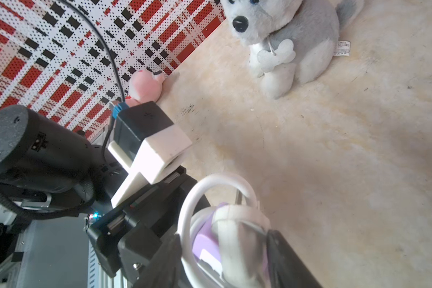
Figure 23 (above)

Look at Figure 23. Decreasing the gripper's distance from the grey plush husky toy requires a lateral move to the right.
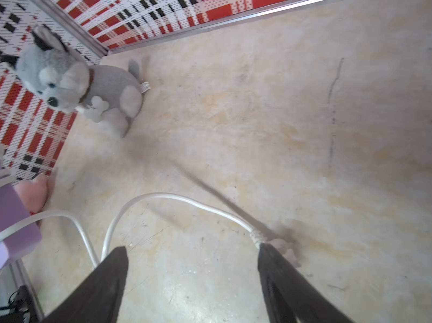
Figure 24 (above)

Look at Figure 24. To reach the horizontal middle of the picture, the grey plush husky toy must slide right.
